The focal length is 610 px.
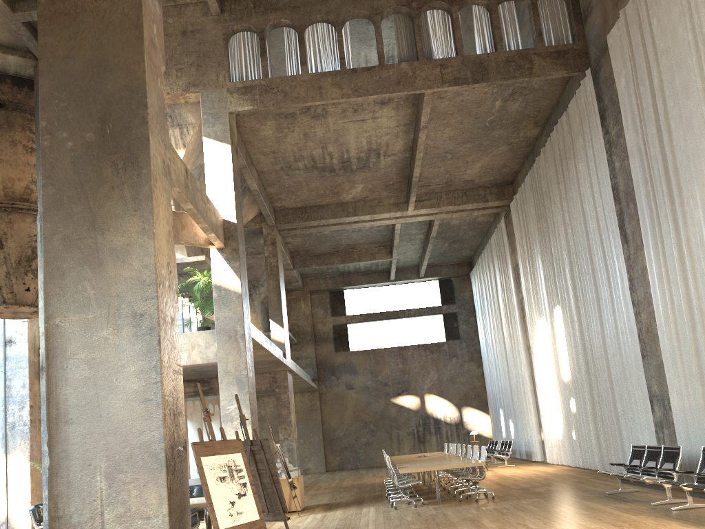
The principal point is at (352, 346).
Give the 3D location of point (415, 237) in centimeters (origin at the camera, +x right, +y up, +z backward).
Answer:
(261, 449, -2509)

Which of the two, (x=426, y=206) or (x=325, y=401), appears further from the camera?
(x=325, y=401)

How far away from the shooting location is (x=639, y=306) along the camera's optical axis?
1202 centimetres

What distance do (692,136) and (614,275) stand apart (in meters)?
3.82

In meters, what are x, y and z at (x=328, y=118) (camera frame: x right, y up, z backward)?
(-0.59, 5.69, -15.14)

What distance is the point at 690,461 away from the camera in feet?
33.9

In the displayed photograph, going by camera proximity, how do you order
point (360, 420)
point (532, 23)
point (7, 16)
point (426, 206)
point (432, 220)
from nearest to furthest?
point (7, 16) → point (532, 23) → point (426, 206) → point (432, 220) → point (360, 420)

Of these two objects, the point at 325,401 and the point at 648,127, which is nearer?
the point at 648,127

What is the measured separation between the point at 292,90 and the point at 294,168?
4.35m

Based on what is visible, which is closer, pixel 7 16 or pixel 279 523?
pixel 7 16

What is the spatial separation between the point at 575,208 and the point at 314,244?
482 inches

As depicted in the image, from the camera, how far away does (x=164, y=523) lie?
5.37 meters

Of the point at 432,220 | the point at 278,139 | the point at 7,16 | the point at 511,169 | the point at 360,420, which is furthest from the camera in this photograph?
the point at 360,420

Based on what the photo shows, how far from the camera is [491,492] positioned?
1179 centimetres

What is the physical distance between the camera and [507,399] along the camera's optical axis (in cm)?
2380

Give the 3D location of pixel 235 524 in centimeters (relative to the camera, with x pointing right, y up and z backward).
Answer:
(-106, -161, -548)

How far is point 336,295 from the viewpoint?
29855 millimetres

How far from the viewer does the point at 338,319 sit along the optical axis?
97.3 feet

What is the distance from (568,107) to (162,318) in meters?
12.4

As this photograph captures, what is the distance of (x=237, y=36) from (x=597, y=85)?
8093 mm

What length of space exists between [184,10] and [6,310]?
896cm

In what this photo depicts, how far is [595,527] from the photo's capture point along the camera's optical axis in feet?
25.6

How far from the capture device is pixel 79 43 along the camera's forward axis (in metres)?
6.10
